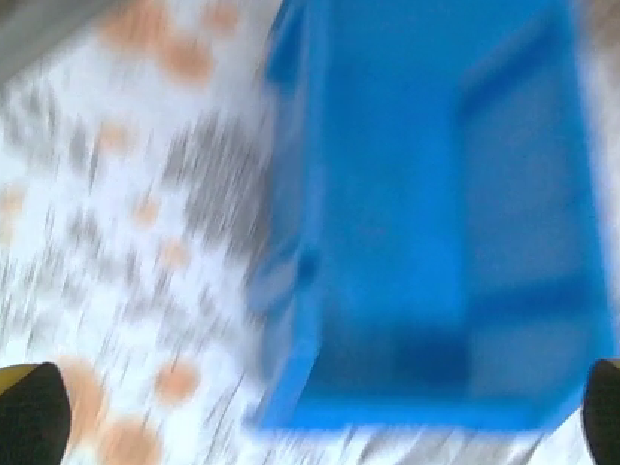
- the blue bin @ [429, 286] L/R of the fingertips: right
- fingertip plane to the blue bin: 22 cm
